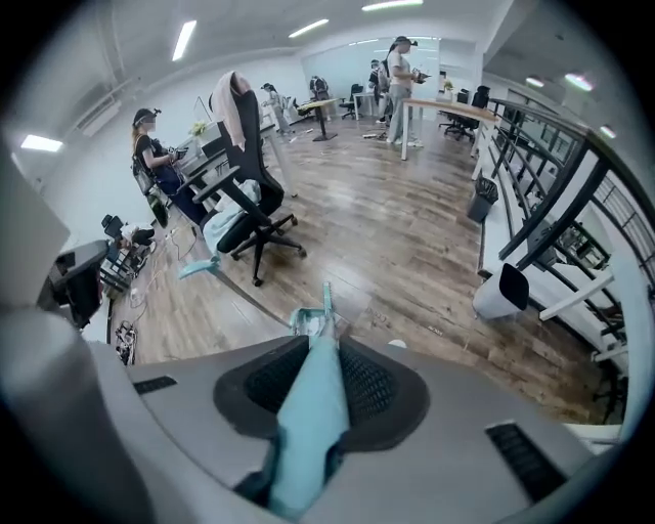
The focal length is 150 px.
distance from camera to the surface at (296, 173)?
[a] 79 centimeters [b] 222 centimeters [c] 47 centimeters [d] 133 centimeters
b
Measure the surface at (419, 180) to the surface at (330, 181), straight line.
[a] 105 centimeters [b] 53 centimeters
a
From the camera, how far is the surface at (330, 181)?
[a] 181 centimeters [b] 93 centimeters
a
